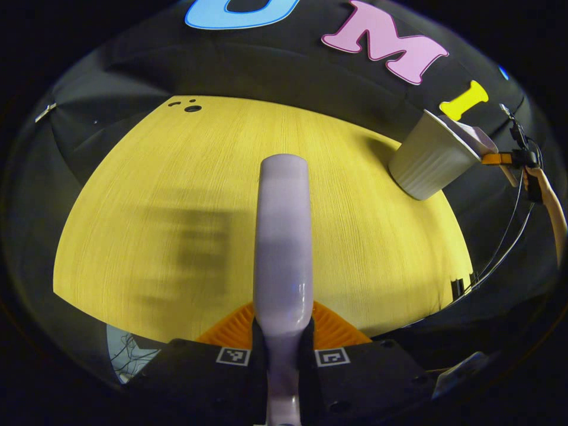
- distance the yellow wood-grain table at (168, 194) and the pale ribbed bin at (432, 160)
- 59.4 cm
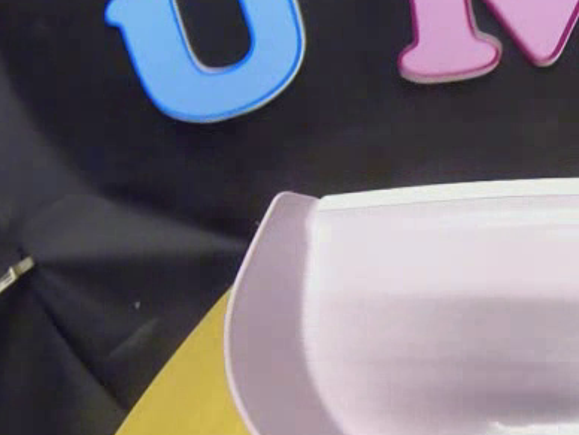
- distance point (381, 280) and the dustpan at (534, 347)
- 6.8 cm
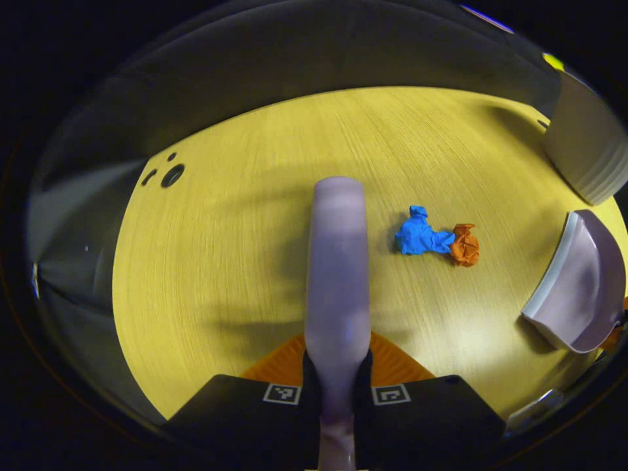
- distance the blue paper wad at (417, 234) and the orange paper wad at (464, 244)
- 4.6 cm
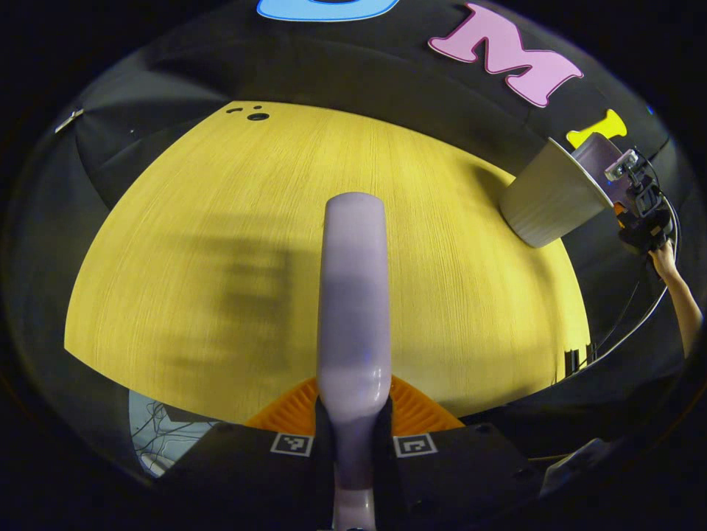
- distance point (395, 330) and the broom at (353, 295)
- 18.4 cm
